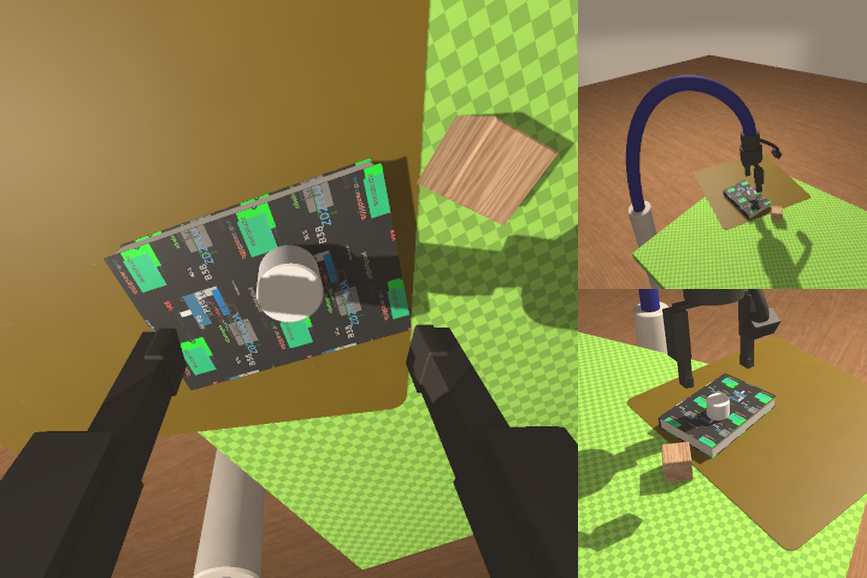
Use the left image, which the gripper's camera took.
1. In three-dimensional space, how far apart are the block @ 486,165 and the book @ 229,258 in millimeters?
149 mm
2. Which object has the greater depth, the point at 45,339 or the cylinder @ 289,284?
The point at 45,339
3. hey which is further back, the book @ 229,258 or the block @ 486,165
The book
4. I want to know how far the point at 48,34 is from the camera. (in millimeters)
166 mm
